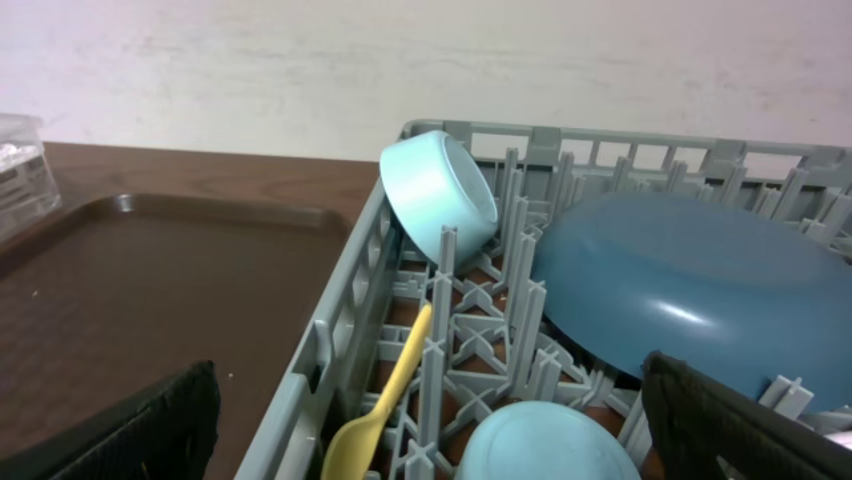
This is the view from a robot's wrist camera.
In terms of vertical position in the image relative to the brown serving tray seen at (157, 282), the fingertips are further down.
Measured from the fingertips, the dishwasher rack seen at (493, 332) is 229 mm away.
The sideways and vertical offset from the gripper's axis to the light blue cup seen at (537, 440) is 38 mm right and 50 mm down.
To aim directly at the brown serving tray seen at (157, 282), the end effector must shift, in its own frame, down.
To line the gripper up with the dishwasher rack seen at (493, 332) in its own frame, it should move 51 mm right and 122 mm down.
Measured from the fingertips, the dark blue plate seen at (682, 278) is 199 mm away.
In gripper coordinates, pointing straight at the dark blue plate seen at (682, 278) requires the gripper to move down.
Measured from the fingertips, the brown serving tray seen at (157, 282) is 362 mm away.
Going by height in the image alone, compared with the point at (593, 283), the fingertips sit lower.
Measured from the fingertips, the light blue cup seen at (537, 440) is 70 mm away.
